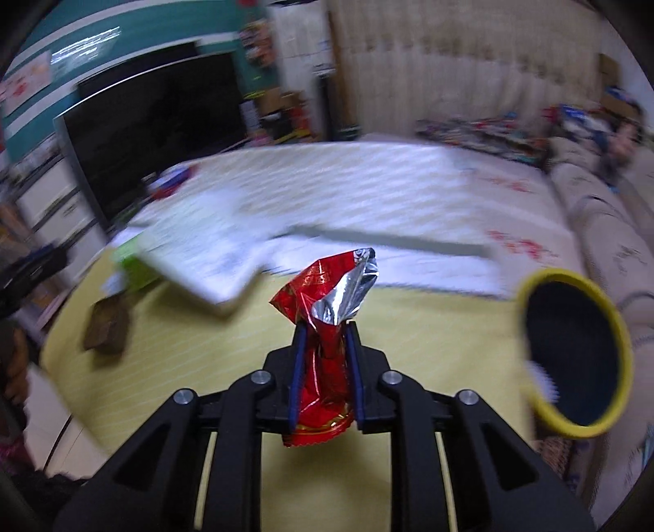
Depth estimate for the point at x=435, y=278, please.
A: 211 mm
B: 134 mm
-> A
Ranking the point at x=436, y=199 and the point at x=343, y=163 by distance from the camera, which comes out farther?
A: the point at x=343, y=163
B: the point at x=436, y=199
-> A
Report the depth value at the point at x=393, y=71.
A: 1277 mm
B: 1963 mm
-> B
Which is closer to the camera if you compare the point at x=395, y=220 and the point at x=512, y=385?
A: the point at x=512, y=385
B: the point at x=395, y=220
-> A
